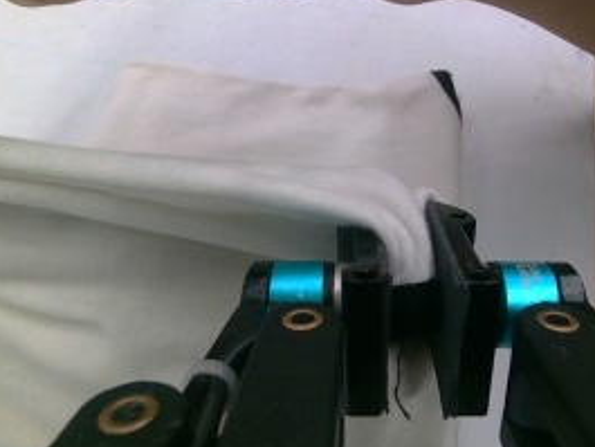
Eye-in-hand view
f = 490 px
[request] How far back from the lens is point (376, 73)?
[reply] 27.6 centimeters
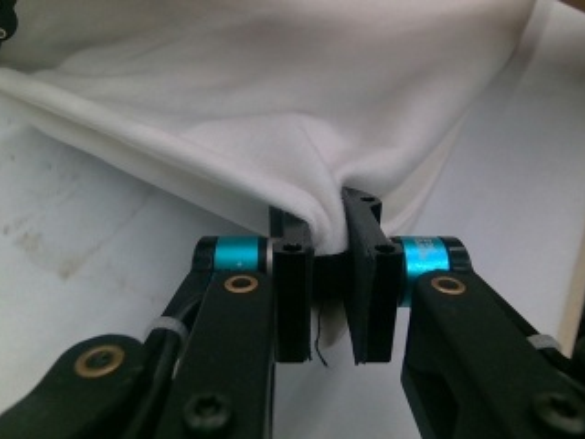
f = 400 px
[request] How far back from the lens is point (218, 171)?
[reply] 9.9 centimeters
